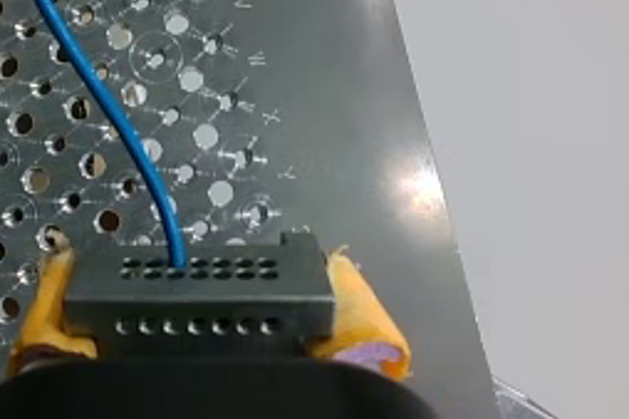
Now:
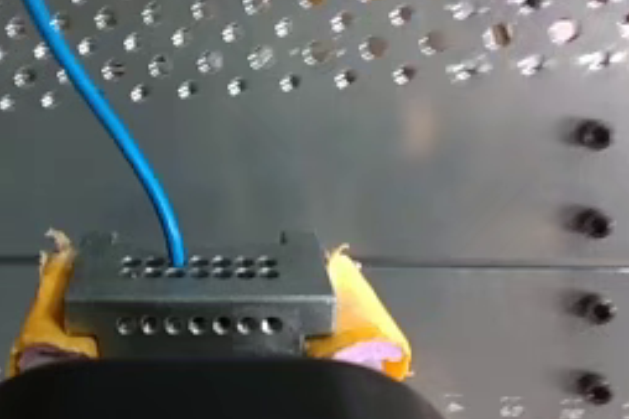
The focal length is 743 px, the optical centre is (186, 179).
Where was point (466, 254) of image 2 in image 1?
out of view
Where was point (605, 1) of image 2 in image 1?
out of view
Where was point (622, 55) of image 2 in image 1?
out of view
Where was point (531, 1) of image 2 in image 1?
out of view
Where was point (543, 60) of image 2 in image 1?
out of view
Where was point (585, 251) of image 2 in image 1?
out of view
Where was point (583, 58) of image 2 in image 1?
out of view
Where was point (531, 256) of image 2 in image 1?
out of view
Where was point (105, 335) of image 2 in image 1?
moved
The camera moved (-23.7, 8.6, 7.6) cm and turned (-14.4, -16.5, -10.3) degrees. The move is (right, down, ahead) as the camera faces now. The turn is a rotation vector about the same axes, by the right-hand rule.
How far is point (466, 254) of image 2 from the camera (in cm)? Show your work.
Same point in image 1: out of view, so can't triangulate
Depth by eye ≈ 26.7 cm
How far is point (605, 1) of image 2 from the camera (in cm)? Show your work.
Same point in image 1: out of view, so can't triangulate
Depth by eye ≈ 23.7 cm
